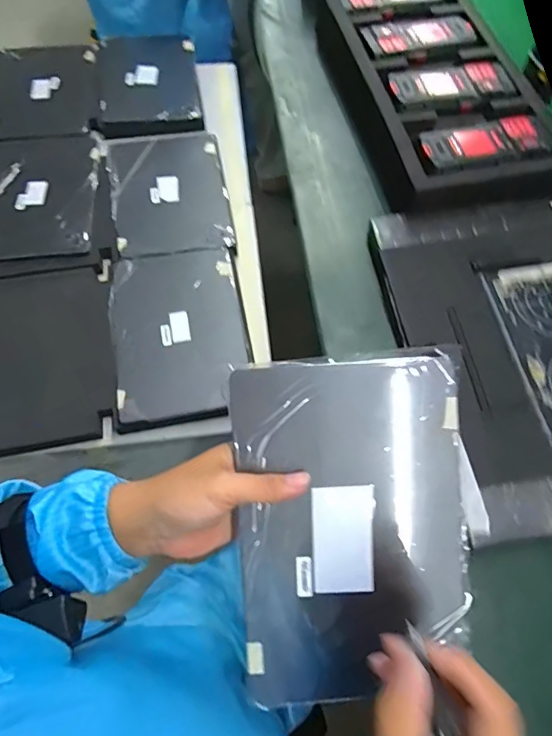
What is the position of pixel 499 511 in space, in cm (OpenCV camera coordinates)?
(20.3, 13.0, 41.2)

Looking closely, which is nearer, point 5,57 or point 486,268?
point 486,268

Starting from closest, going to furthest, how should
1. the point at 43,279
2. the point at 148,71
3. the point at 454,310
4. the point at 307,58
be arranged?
the point at 454,310
the point at 43,279
the point at 307,58
the point at 148,71

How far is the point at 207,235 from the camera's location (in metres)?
0.706

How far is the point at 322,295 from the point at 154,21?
95.0cm

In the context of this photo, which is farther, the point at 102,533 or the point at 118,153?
the point at 118,153

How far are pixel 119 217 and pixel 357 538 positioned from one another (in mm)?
571

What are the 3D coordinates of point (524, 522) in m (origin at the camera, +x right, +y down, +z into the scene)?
(0.224, 0.140, 0.409)

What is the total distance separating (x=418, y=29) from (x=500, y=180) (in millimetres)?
312

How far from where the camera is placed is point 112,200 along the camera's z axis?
2.378 ft

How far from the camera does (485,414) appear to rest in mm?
457

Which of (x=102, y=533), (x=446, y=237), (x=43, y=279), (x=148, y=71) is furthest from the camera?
(x=148, y=71)

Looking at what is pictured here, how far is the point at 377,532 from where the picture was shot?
35.1 cm

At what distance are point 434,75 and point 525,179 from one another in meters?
0.203

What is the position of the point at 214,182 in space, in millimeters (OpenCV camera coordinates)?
(-97, -297, 760)

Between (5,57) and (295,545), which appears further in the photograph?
(5,57)

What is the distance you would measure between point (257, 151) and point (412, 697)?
1.368 meters

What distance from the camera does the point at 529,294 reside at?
509mm

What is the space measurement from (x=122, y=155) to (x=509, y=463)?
0.733 metres

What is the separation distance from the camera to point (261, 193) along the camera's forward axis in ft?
5.367

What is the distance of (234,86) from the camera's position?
35.12 inches

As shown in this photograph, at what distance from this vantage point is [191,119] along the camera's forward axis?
839 mm

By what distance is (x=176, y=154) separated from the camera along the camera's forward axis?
79.8 centimetres
